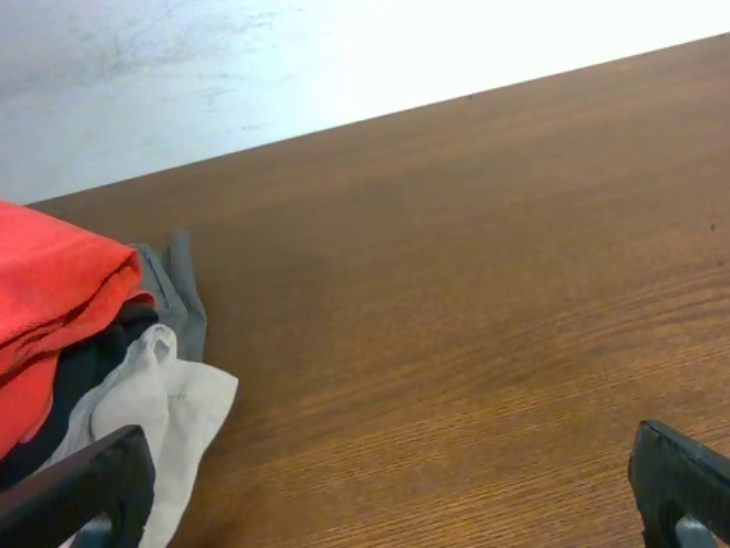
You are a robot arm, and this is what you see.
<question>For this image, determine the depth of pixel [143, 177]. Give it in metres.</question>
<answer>0.598 m</answer>
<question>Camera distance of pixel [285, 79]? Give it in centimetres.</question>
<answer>56.3 cm</answer>
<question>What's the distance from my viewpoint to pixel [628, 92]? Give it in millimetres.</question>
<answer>530 mm</answer>
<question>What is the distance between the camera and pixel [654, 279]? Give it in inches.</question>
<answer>12.4 in</answer>
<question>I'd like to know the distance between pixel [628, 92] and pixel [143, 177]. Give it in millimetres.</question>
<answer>566 mm</answer>
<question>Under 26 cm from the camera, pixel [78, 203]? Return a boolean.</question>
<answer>False</answer>
